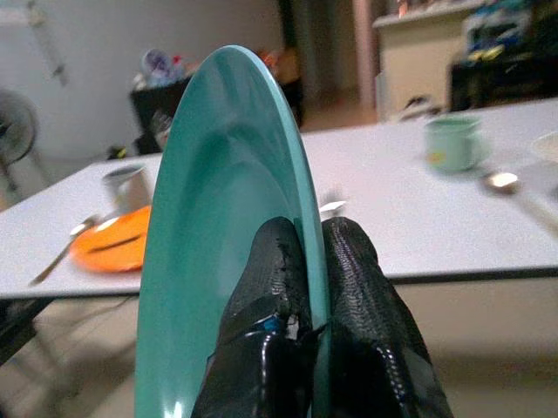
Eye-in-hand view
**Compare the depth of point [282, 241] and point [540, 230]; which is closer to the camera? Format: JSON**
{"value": "point [282, 241]"}

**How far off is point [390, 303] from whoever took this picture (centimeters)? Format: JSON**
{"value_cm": 6.3}

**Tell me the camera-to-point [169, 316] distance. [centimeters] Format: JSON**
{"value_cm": 20.5}

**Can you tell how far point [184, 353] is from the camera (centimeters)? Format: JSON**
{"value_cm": 19.1}

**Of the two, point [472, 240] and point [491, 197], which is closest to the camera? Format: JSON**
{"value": "point [472, 240]"}

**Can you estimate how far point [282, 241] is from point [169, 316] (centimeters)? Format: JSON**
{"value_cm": 15.3}

